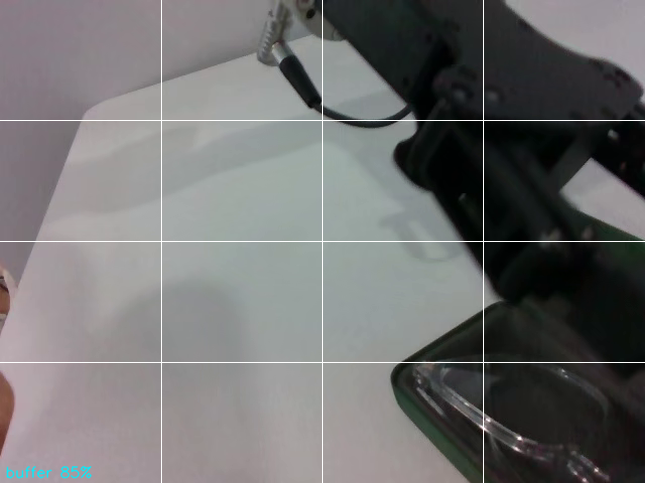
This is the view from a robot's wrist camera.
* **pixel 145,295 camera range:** 35.5 cm.
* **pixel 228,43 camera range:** 63.7 cm.
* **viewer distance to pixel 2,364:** 33.6 cm.
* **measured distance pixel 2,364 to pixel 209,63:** 40.3 cm.
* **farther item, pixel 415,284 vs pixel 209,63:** Pixel 209,63.
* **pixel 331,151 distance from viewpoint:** 44.1 cm.
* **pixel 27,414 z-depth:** 30.1 cm.
